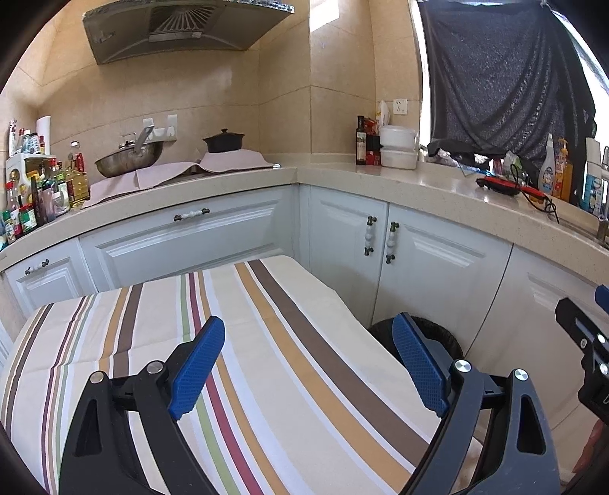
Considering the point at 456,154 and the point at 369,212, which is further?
the point at 456,154

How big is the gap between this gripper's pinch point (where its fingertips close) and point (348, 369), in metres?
0.173

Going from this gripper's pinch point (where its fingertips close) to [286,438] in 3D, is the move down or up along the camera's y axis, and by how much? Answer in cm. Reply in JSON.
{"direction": "down", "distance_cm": 14.5}

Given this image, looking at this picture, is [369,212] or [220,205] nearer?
[369,212]

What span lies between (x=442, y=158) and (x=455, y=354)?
2.722 feet

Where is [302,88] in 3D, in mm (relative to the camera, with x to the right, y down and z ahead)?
(-25, -738, 835)

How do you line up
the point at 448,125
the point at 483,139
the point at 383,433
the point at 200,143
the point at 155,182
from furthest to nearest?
the point at 200,143, the point at 448,125, the point at 483,139, the point at 155,182, the point at 383,433

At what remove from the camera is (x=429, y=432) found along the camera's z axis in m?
0.166

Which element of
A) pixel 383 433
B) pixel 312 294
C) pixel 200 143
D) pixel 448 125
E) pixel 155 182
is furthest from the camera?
pixel 200 143

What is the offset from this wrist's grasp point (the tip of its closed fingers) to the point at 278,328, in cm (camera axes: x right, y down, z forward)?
(-4.2, 7.2, 20.0)

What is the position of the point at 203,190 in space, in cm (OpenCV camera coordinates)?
(-31.6, -19.8, 64.1)

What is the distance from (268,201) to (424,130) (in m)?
0.835

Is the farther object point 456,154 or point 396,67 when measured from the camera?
point 396,67

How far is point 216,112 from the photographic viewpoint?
3.336 ft

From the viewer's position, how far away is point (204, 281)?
0.448 m

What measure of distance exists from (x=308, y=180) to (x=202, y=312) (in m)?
0.588

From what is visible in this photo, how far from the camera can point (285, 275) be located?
18.63 inches

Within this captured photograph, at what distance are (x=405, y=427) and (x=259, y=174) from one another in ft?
2.503

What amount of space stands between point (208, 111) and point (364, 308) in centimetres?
121.2

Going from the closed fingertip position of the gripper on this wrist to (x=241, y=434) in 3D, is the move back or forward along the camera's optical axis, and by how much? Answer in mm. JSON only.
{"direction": "forward", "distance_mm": 48}

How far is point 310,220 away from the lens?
2.872 feet

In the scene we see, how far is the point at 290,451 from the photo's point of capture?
164mm

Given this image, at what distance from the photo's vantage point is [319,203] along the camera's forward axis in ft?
2.646

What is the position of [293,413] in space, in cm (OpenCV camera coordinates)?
(-1.5, 16.6, 20.6)

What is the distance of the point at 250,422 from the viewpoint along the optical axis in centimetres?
19.3

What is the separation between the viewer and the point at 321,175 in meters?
0.728

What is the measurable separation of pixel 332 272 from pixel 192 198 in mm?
549
